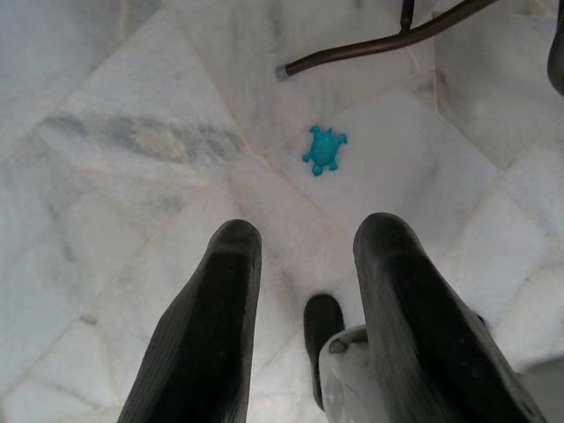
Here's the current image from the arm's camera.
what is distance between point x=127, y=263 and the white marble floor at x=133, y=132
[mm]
about 244 mm
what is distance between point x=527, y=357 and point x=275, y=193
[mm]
about 543 mm
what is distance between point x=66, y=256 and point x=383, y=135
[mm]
about 627 mm
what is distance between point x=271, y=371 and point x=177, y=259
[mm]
about 259 mm
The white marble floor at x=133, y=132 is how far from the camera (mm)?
about 671 mm
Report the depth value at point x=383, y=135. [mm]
about 677 mm
